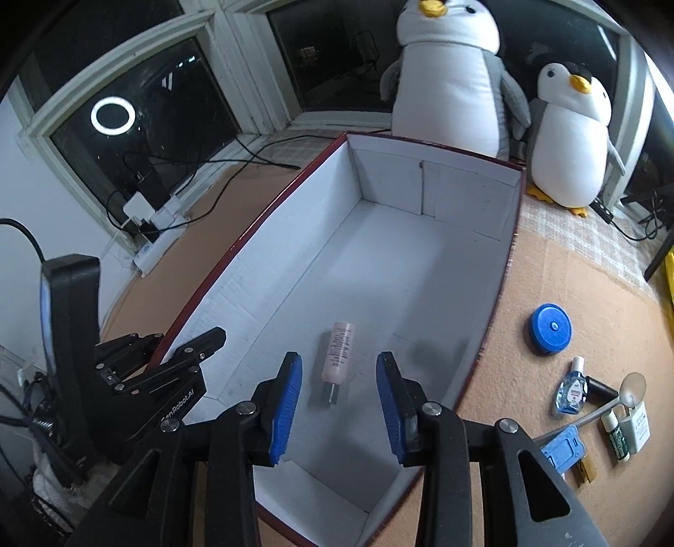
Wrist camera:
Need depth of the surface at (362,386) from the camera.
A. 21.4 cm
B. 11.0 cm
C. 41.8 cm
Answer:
A
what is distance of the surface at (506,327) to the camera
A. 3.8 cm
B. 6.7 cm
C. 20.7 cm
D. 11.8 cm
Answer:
C
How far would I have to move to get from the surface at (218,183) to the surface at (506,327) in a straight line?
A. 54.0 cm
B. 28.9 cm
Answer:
A
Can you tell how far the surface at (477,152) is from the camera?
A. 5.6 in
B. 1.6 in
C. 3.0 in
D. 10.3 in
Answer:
D
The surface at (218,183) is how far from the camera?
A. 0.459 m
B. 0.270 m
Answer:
A
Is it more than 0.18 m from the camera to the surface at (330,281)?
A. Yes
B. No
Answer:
A
